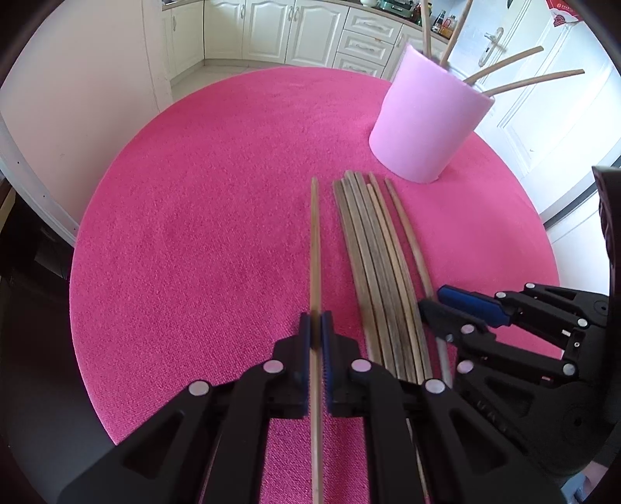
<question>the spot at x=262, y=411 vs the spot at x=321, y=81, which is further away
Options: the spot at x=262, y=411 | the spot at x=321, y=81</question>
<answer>the spot at x=321, y=81</answer>
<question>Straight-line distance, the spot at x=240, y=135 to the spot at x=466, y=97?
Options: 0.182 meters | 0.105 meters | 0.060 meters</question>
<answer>0.182 meters</answer>
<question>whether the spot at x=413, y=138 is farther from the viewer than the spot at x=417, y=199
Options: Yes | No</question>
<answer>No</answer>
